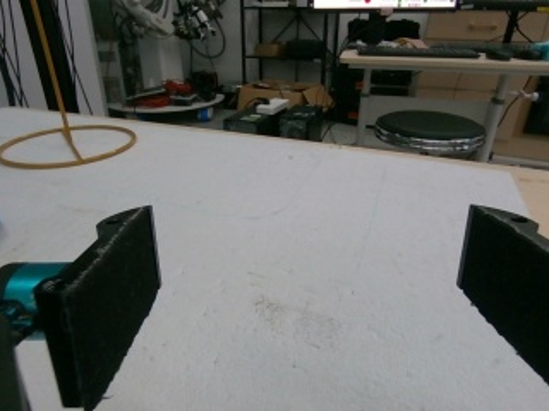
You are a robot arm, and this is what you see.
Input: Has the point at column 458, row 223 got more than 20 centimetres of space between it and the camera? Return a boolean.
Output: true
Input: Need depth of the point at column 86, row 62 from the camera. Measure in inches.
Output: It's 83.9 inches away.
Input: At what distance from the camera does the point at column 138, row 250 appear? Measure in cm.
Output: I'd say 8.5 centimetres.
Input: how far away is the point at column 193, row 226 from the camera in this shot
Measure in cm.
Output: Maybe 29.3 centimetres.
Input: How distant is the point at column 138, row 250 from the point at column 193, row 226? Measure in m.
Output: I get 0.210 metres.
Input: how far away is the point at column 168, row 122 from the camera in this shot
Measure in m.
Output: Roughly 2.901 metres from the viewpoint.
